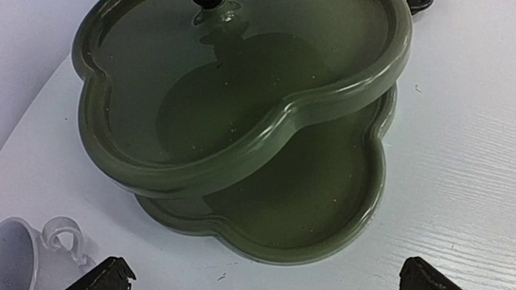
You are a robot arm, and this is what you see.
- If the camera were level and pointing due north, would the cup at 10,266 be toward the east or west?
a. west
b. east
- a
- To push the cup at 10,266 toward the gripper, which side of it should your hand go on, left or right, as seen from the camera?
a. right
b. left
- b
